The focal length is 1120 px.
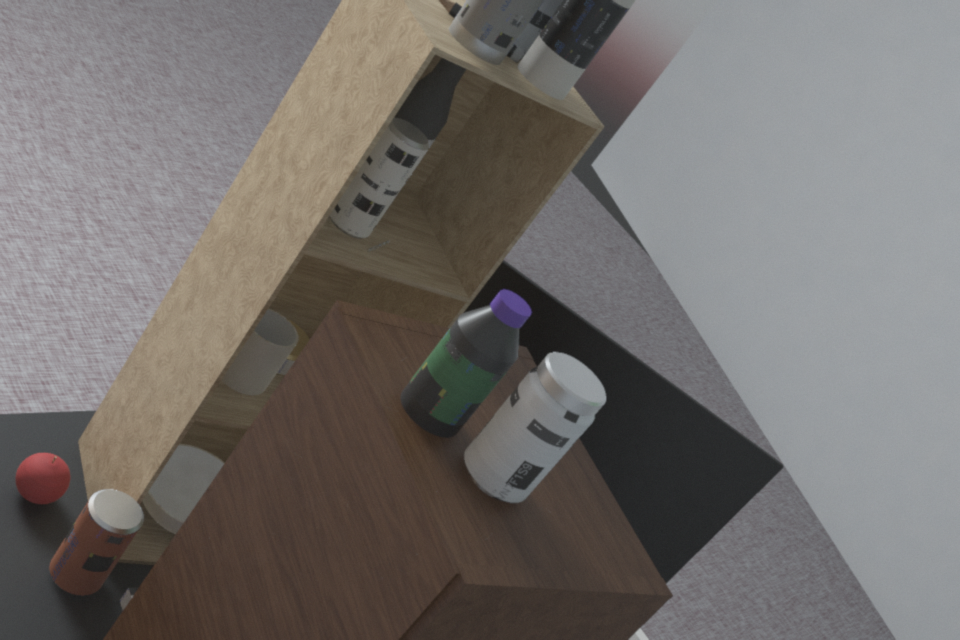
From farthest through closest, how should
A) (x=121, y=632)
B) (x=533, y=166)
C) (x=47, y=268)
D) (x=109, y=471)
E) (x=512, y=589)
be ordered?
(x=47, y=268) → (x=109, y=471) → (x=533, y=166) → (x=121, y=632) → (x=512, y=589)

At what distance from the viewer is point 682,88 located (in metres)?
6.51

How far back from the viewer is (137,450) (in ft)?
4.46

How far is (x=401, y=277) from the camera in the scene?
4.077ft

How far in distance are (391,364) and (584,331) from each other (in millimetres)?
573

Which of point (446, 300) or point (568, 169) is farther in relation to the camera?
point (446, 300)

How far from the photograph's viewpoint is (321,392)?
0.96 m

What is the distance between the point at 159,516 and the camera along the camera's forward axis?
1428mm

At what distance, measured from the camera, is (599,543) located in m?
0.93

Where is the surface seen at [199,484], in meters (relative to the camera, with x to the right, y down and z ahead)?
(-0.388, 0.228, 1.552)

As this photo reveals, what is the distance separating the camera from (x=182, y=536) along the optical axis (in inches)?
43.03

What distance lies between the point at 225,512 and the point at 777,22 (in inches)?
220.83

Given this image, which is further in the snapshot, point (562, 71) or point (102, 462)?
point (102, 462)

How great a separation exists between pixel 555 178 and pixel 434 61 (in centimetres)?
21.3

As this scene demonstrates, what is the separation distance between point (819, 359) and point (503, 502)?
4.54 m

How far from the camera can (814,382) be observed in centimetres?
514.2

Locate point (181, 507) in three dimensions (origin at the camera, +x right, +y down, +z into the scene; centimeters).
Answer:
(-40.3, 25.3, 151.4)

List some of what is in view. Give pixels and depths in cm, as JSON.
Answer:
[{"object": "bottle", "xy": [466, 366], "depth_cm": 87.2}]
